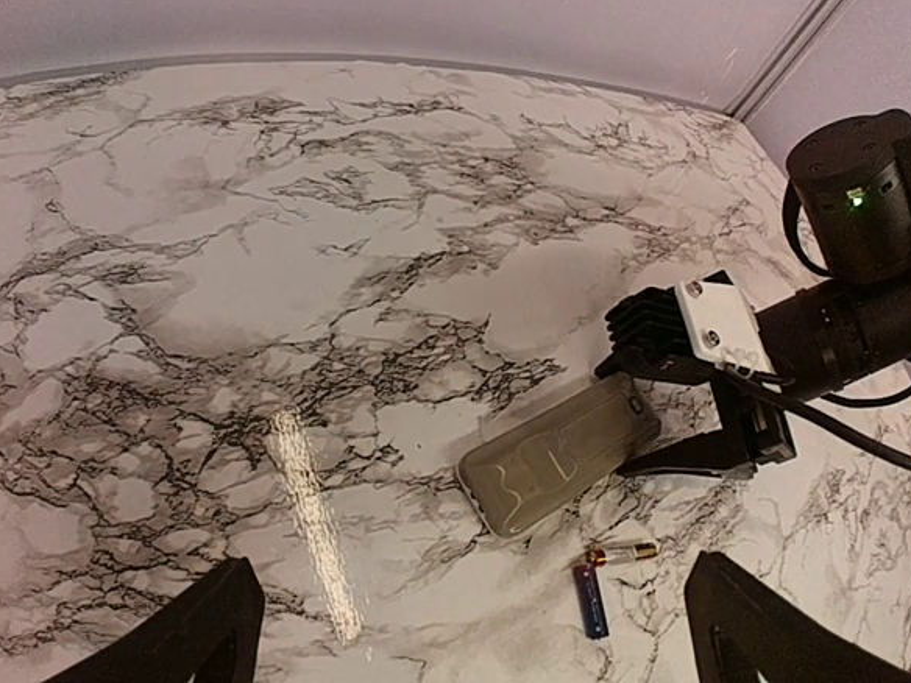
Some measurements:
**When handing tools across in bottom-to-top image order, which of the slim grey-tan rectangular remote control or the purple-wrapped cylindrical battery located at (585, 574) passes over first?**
the purple-wrapped cylindrical battery

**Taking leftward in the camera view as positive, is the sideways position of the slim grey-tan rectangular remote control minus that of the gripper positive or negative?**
negative

